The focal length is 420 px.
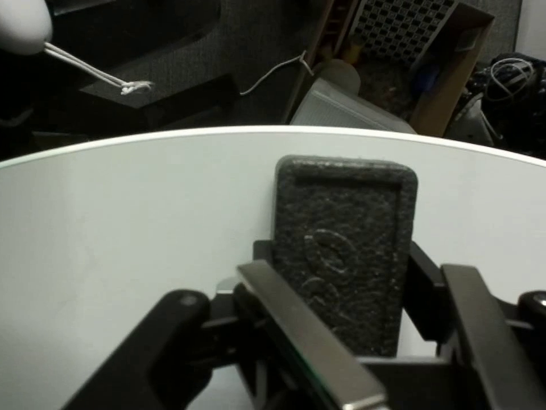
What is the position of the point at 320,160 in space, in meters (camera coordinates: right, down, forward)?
(0.017, -0.016, 0.152)

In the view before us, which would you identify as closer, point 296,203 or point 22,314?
point 296,203

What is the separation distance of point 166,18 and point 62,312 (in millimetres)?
192

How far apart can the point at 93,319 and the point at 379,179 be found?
15.2 centimetres

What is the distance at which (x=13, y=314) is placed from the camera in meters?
0.200

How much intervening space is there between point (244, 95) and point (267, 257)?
1159 mm

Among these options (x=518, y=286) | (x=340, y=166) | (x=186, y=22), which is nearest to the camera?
(x=340, y=166)

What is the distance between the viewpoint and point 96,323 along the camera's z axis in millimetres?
204

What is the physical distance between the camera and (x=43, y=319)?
20.2cm

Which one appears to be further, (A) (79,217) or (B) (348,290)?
(A) (79,217)

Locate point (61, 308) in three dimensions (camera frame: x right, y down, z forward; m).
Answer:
(-0.104, 0.051, 0.201)

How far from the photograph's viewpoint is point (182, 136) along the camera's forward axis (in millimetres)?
185

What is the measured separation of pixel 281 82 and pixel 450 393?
4.056 feet

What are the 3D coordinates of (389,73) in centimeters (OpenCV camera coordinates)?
(33.5, -38.1, 122.0)

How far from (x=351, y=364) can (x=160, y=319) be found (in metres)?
0.048

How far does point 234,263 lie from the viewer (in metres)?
0.201

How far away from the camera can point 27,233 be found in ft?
0.633

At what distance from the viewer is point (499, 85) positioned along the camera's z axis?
89.1cm

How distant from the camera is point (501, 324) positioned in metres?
0.101

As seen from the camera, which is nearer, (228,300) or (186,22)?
(228,300)

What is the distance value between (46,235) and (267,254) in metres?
0.113

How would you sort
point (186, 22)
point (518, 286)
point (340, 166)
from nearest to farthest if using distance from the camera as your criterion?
point (340, 166) → point (518, 286) → point (186, 22)

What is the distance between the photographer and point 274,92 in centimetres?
125.7
